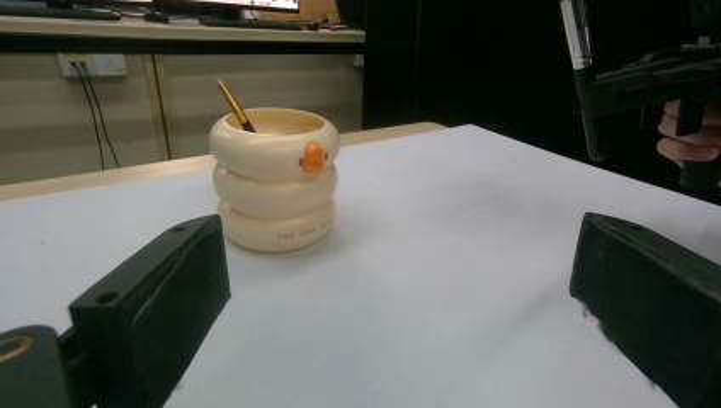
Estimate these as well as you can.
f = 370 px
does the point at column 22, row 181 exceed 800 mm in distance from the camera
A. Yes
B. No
A.

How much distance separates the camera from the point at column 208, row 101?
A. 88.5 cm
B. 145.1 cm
B.

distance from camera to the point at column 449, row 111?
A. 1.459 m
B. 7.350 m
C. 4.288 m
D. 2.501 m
A.

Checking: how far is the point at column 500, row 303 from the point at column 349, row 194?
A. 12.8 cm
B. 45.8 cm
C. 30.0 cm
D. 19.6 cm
D.

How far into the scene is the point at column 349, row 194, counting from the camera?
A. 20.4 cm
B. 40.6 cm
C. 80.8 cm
B.

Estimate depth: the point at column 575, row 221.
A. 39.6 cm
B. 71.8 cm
A.

